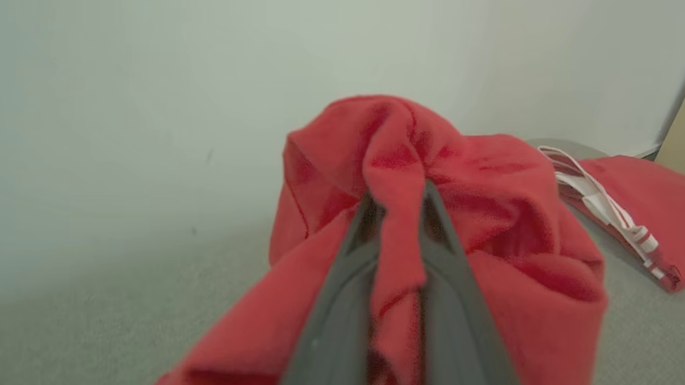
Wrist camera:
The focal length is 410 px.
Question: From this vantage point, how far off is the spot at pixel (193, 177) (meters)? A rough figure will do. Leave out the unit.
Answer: 0.46

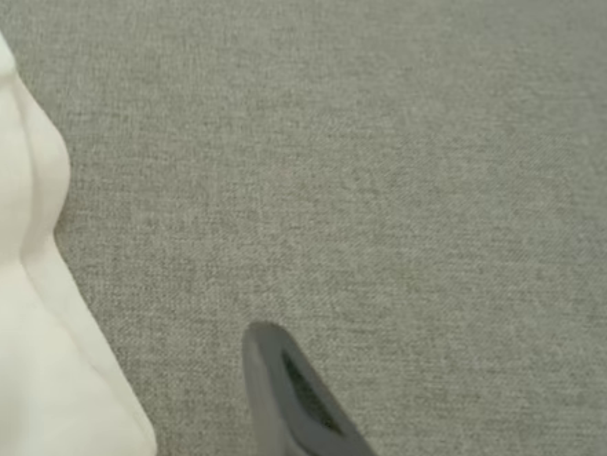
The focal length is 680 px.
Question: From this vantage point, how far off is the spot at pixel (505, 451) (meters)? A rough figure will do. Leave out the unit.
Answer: 0.15

